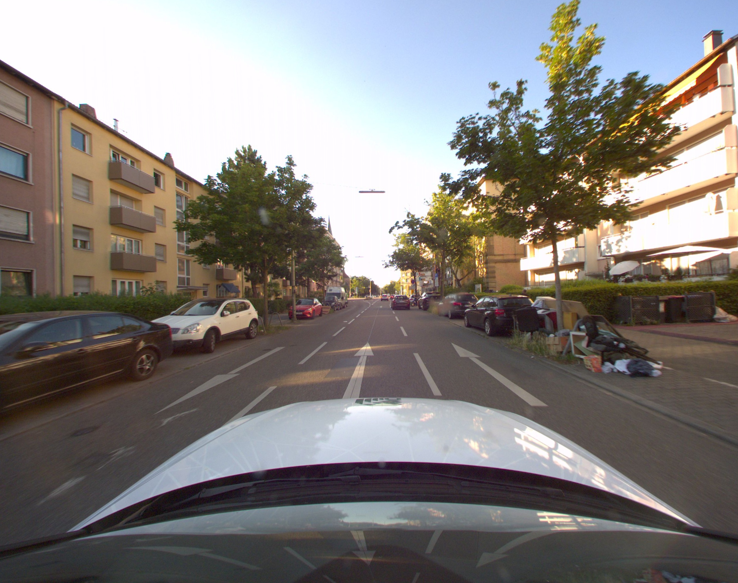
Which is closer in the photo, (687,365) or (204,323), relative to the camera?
(687,365)

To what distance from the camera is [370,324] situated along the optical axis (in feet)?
47.2

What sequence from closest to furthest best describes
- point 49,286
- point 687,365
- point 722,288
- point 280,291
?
point 687,365 < point 722,288 < point 49,286 < point 280,291

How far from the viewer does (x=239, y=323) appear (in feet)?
32.9

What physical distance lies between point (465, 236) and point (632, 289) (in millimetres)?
10411

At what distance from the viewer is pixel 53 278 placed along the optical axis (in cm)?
1471

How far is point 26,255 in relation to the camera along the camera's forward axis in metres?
13.7

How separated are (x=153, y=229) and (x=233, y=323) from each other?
15572 mm

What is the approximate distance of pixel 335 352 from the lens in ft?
25.2

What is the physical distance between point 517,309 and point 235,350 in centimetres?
846

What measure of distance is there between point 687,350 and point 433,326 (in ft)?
27.0

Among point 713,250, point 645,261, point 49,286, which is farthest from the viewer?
point 645,261

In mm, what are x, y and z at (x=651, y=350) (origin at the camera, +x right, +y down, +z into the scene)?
(6839, 1399, 6649)

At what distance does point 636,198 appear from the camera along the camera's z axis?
5.79 meters

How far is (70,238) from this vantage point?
15450 millimetres

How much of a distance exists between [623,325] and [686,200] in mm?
10020

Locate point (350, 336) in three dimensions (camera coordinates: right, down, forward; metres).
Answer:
(-0.69, 1.65, 10.53)

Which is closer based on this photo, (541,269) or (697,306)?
(697,306)

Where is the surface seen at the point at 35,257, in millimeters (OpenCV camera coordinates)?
(-16185, -1640, 14005)

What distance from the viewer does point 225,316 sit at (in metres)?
9.19

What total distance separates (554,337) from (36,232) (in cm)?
2233

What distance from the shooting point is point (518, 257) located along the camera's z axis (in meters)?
34.3

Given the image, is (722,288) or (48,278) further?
(48,278)
